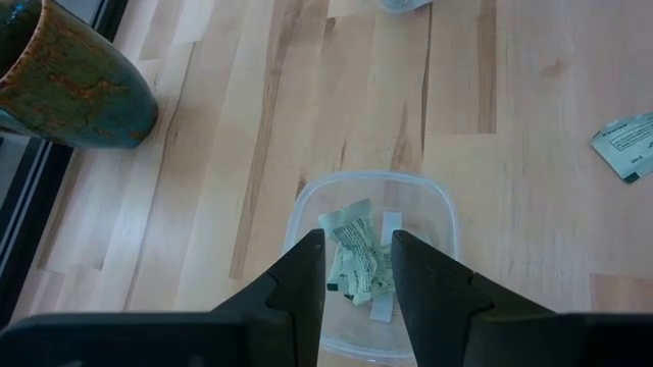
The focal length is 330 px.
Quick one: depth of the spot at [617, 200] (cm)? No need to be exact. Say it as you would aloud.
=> seventeen centimetres
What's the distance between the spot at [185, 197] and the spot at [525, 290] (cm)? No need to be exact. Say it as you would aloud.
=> twenty-five centimetres
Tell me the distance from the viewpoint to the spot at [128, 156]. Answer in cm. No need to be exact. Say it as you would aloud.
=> thirty-one centimetres
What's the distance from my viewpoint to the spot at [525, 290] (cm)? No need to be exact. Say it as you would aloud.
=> seventeen centimetres
